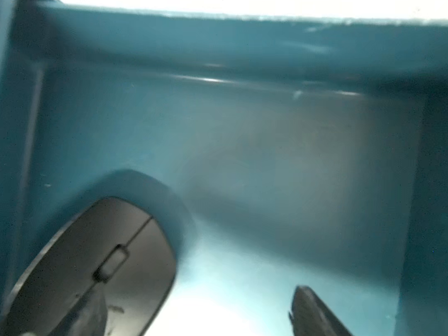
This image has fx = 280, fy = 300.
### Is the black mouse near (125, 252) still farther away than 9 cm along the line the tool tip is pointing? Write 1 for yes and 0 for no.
0

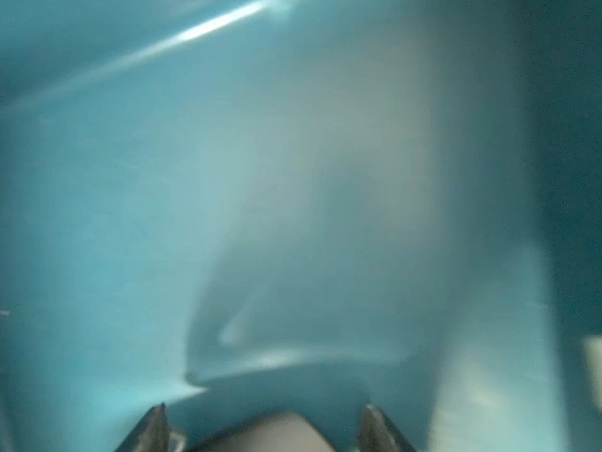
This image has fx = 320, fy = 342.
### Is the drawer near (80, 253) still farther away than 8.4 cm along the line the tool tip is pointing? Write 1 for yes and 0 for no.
0

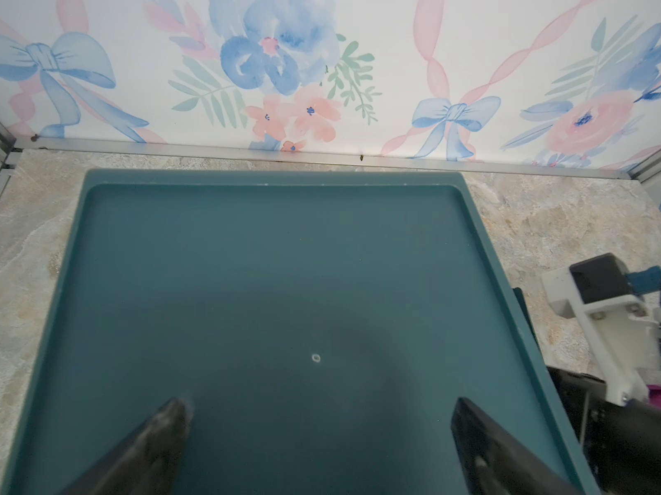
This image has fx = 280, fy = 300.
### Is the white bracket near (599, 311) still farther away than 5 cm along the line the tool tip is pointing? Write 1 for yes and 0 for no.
1

